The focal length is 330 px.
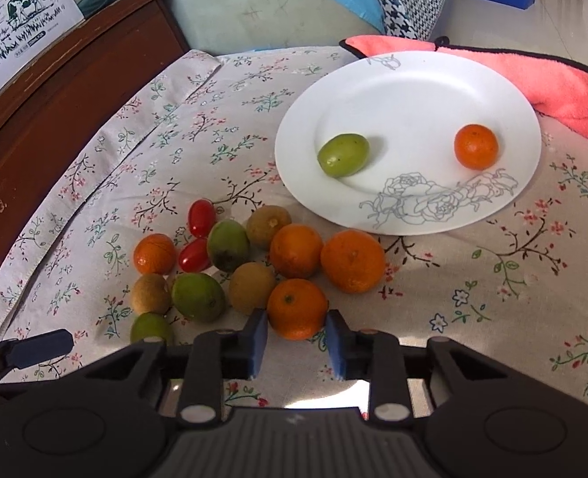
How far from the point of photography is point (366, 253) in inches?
6.30

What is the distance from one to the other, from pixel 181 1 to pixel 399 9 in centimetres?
33.6

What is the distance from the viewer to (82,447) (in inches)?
1.57

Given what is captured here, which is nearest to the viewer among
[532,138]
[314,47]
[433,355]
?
[433,355]

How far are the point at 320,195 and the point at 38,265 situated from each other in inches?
13.47

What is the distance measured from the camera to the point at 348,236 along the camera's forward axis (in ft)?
0.545

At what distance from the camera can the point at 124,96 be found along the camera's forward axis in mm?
388

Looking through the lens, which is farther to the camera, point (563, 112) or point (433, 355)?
point (563, 112)

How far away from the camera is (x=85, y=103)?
337mm

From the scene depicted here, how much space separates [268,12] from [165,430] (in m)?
0.474

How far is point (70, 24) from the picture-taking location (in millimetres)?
310

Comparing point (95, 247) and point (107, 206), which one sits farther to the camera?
point (107, 206)

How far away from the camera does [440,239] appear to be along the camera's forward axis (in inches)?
6.87

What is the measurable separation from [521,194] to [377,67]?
0.571 feet

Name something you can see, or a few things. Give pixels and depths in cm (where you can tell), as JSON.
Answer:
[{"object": "small orange", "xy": [476, 147], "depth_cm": 17.3}, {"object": "white plate", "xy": [410, 88], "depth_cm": 25.0}, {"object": "pink towel", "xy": [564, 84]}, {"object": "floral cloth", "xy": [520, 279], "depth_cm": 14.8}, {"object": "green fruit", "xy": [343, 155], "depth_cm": 20.5}]

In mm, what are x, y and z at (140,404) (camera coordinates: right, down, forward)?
(-31, 33, 55)

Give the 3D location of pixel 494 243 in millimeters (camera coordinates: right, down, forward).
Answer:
(116, 2, 165)

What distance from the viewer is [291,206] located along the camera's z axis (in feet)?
0.728
